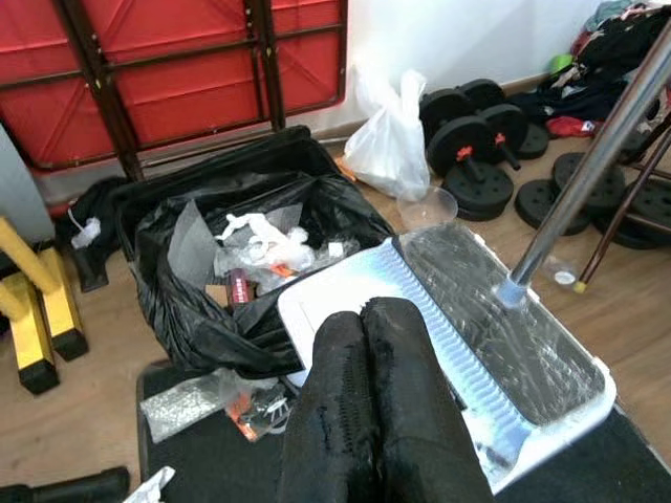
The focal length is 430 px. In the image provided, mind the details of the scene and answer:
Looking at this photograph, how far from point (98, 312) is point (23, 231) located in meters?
0.247

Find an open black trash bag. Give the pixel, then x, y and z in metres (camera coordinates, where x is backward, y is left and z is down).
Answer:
[211,304], at (-0.758, 0.227, 0.101)

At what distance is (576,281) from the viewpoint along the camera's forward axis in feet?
3.546

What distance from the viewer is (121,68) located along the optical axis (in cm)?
95.9

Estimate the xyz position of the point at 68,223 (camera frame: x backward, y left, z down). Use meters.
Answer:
(-1.133, 0.721, -0.063)

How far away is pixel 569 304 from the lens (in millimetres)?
1054

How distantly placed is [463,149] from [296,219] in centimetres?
62.5

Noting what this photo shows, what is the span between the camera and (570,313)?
1036 mm

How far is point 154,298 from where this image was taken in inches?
29.38

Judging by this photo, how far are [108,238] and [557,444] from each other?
1.124 meters

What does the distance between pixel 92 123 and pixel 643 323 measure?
1.414 m

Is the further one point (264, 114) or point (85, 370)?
point (264, 114)

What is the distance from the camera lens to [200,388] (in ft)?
2.873

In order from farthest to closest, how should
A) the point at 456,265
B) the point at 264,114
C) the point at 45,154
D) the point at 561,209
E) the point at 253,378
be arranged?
the point at 264,114 → the point at 45,154 → the point at 253,378 → the point at 456,265 → the point at 561,209

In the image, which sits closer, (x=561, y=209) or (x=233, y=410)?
(x=561, y=209)

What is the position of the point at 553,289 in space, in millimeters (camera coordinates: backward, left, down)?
(-1081, -547, 108)

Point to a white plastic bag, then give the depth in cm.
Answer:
[391, 141], 123.3 cm

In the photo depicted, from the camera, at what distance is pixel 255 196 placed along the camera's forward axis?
3.085 feet

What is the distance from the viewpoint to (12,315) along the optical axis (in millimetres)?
933
